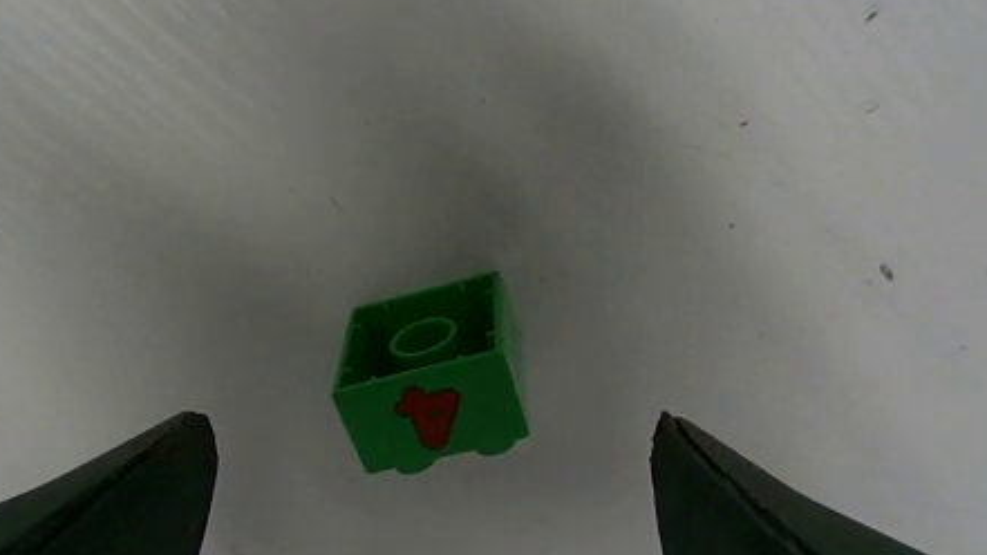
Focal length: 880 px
Distance of the small green lego from the gripper fingertips? approx. 1.5 cm
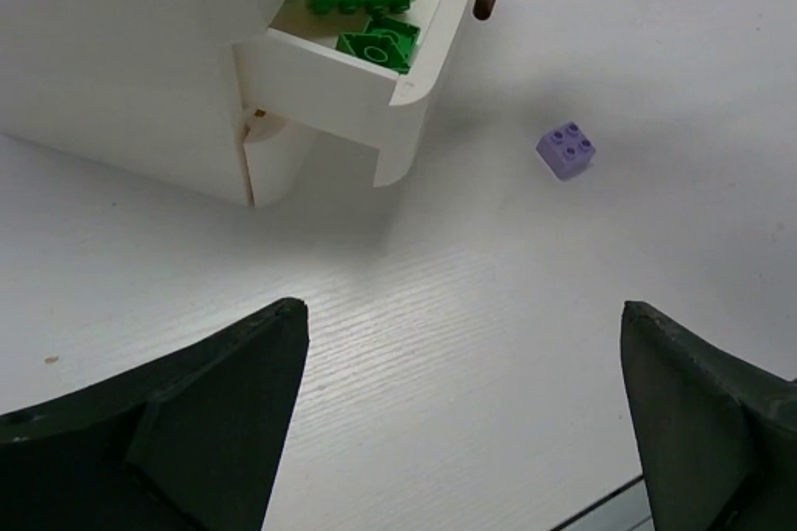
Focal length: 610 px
Distance of the purple lego at 564,147 from the gripper fingertips? approx. 33.3 cm
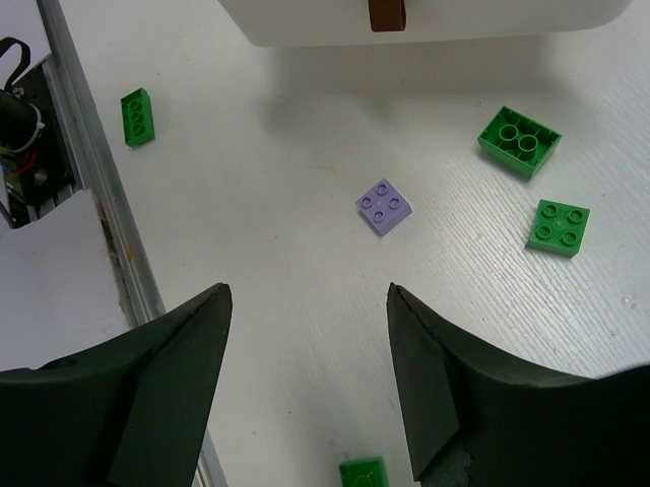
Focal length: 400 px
Distance of the green brick at 520,142 from the gripper fingertips? approx. 22.8 cm
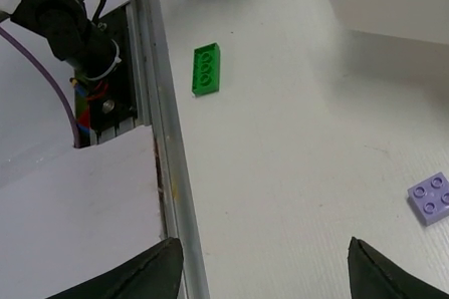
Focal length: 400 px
Distance of the green brick at 206,70 from the gripper fingertips? approx. 38.2 cm
